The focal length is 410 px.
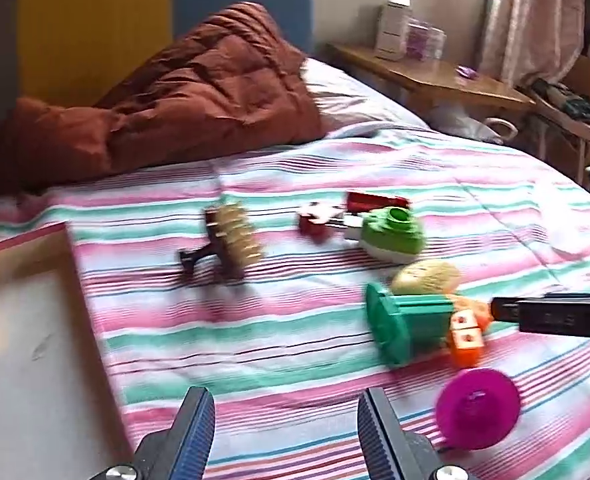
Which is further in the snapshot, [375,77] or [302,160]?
[375,77]

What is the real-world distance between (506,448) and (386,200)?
0.282 m

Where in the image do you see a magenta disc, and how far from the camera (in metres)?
(477, 408), 0.220 metres

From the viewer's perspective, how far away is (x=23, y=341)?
24.2 cm

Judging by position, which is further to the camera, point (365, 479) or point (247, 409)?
point (247, 409)

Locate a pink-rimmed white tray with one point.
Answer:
(73, 281)

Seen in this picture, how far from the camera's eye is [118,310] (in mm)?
285

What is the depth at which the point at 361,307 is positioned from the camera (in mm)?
325

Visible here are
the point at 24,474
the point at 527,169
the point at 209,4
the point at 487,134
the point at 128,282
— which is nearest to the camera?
the point at 24,474

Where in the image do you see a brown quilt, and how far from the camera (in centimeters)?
[174,107], 47.5 centimeters

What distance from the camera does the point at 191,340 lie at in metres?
0.273

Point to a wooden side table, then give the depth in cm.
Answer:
[427, 77], 104.0 cm

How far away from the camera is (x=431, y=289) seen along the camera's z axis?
1.045ft

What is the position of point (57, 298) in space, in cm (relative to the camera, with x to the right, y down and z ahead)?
(-18.5, 4.1, 28.0)

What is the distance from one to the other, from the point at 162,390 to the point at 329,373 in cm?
11.0

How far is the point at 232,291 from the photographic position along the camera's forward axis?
1.055 ft

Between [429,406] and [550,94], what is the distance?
1.767 meters

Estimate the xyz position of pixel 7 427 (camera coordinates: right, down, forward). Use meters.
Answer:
(-0.178, 0.110, 0.187)

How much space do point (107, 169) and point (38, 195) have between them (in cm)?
8.9

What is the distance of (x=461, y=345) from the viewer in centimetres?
27.4

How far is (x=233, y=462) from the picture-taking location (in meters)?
0.201
